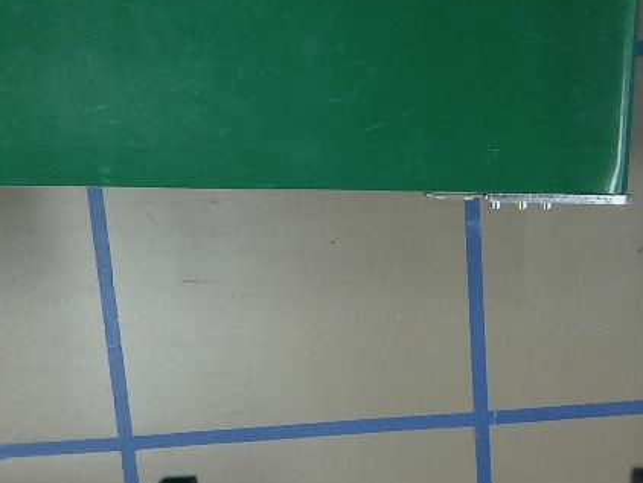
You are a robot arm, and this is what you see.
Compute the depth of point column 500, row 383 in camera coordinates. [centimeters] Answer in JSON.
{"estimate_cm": 47.7}
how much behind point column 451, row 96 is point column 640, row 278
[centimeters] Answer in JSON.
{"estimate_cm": 8.4}
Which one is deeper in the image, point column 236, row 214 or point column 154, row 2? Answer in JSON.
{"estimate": "point column 236, row 214"}
